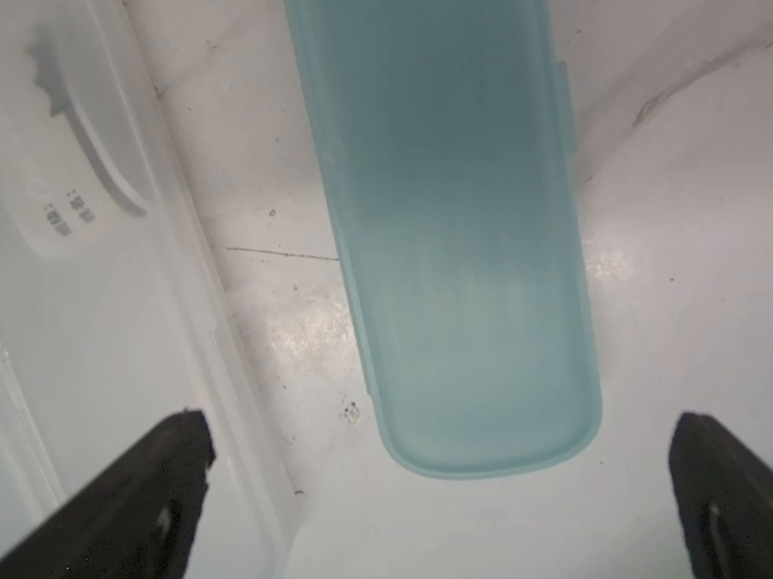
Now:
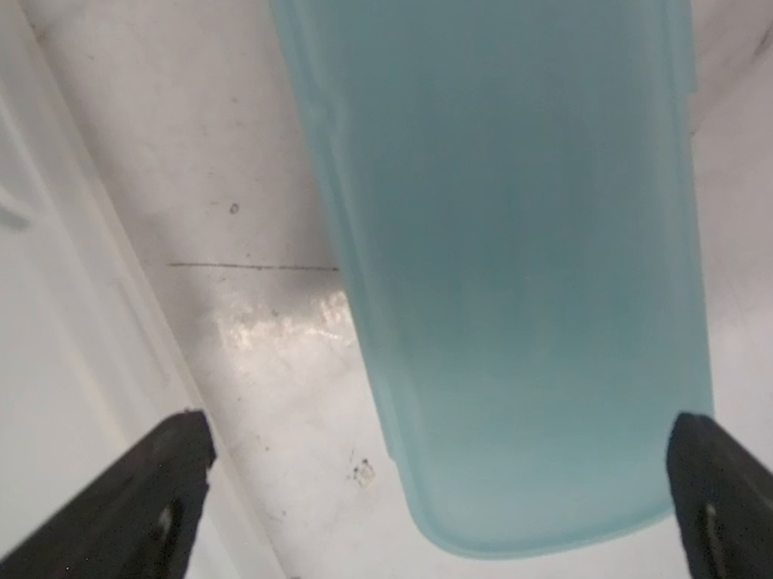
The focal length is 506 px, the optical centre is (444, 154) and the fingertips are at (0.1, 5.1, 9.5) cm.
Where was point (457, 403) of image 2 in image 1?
[415, 362]
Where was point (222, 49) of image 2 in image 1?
[269, 107]
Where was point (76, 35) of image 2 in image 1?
[180, 95]
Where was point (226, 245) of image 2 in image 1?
[266, 238]
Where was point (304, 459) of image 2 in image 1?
[310, 397]
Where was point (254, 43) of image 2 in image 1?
[290, 105]
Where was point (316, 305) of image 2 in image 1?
[323, 284]
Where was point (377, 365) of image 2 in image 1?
[363, 331]
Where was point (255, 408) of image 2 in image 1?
[278, 355]
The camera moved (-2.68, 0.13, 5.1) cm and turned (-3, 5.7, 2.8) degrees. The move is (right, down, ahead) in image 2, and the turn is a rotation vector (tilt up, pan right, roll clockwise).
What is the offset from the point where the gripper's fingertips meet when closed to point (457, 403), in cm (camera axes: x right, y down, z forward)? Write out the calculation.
Same point in image 1: (415, 362)
Lens distortion: small
Corrected for the turn = (415, 362) rotated by (3, -5.7, -2.8) degrees = (375, 336)
Parallax in x = 375 - 457 = -82 px
Pixels from centre = 375 - 444 = -69 px
Depth = (focal length * move right - pixels from centre * move ahead) / parallax = (506 * (-2.68) - (-69) * 5.1) / (-82) = (-1356.08 - (-351.9)) / (-82) = -1004.18 / (-82) = 12.2 cm
Right of the camera ≈ 0.3 cm
Down from the camera ≈ 5.7 cm
From the fingertips = (right, down, depth) - fingertips = (0.3, 5.7, 12.2) - (0.1, 5.1, 9.5) = (0.2, 0.6, 2.7) cm
Is that point where the fingertips would close? no
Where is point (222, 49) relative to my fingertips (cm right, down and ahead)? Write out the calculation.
Same point in image 1: (269, 107)
Lens distortion: small
Corrected for the turn = (269, 107) rotated by (3, -5.7, -2.8) degrees = (206, 88)
Parallax in y = 88 - 49 = 39 px
Pixels from centre = 88 - 154 = -66 px
Depth = (focal length * move down - pixels from centre * move ahead) / parallax = (506 * 0.13 - (-66) * 5.1) / 39 = (65.78 - (-336.6)) / 39 = 402.38 / 39 = 10.3 cm
Right of the camera = (x - centre x) * depth / focal length = (222 - 444) * 10.3 / 506 = -4.5 cm
Down from the camera = (y - centre y) * depth / focal length = (49 - 154) * 10.3 / 506 = -2.1 cm
From the fingertips = (right, down, depth) - fingertips = (-4.5, -2.1, 10.3) - (0.1, 5.1, 9.5) = (-4.6, -7.2, 0.8) cm
Is that point where the fingertips would close? no
